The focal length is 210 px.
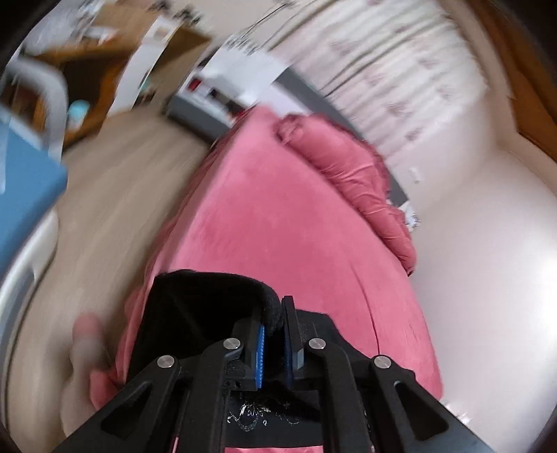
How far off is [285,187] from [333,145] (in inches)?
24.76

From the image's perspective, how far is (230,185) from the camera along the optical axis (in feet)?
1.589

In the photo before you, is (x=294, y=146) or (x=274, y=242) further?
(x=294, y=146)

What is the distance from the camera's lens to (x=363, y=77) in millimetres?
1299

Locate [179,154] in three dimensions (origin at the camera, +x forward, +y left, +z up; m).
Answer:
(1.183, 0.599, 0.567)

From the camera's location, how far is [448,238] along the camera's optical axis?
1928 mm

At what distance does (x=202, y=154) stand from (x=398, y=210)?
1962 mm

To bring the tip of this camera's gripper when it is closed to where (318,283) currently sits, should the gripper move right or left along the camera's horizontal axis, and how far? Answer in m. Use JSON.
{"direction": "right", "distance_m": 0.103}

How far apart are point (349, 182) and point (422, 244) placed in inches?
70.61

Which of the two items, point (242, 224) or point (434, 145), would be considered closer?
point (242, 224)

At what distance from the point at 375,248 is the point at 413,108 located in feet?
5.084

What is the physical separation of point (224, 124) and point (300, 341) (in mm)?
1540

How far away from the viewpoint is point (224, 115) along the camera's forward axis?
1.345 meters

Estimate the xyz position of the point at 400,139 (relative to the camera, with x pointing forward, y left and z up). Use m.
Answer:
(1.673, -1.255, 1.031)

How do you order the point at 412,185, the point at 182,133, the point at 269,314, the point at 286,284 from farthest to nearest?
the point at 412,185
the point at 182,133
the point at 286,284
the point at 269,314

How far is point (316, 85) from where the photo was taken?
1402 millimetres

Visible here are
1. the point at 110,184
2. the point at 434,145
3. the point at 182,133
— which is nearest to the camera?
the point at 110,184

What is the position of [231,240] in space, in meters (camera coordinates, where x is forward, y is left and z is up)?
(0.380, 0.076, 0.006)

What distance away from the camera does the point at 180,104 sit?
1180 mm

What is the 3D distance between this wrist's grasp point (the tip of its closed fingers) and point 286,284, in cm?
27.6

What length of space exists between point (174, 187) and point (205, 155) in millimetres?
473

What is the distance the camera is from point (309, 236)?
0.585m

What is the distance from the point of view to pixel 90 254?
53.0cm

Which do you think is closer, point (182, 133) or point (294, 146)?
point (294, 146)

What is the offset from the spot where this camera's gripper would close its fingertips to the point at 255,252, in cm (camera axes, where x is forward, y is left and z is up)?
(27.1, 3.4, 1.8)

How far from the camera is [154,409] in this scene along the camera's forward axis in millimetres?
42

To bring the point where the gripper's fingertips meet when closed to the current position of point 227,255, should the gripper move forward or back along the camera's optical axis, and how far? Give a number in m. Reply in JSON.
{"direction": "forward", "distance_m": 0.223}
